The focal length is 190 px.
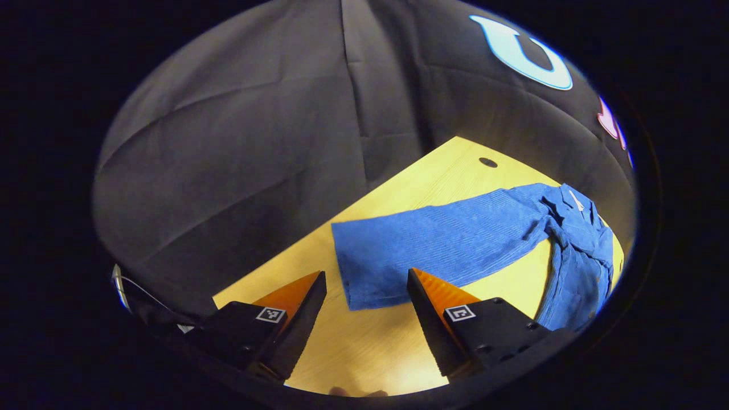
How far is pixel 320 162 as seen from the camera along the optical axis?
1.969 feet

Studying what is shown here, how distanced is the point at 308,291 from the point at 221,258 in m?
0.61

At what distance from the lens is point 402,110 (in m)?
0.58

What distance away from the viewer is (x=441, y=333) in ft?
0.22

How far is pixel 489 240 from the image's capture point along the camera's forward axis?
207 millimetres

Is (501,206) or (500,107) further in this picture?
(500,107)

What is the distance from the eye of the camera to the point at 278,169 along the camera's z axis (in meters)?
0.51

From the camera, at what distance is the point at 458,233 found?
0.22m

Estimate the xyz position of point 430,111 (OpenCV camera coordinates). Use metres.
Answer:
(0.240, -0.402, 0.543)

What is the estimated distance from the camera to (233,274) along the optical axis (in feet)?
1.72

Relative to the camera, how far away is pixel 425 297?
10.1cm

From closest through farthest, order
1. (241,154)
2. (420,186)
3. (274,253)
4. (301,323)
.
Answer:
(301,323)
(420,186)
(241,154)
(274,253)

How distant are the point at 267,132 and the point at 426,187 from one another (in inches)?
18.10

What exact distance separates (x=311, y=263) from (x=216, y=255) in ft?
1.73

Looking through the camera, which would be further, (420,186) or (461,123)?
(461,123)

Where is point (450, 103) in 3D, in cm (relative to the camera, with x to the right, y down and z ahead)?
(28.8, -39.9, 45.7)

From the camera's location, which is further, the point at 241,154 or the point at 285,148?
the point at 285,148

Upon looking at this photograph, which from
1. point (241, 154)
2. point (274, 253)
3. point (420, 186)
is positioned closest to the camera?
point (420, 186)

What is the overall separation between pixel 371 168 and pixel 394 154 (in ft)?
0.40

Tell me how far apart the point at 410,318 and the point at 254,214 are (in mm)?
554

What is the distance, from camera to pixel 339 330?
14.3cm

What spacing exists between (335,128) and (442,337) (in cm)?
65.4

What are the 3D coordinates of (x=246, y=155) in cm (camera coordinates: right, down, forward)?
(-33.6, -17.5, 42.0)
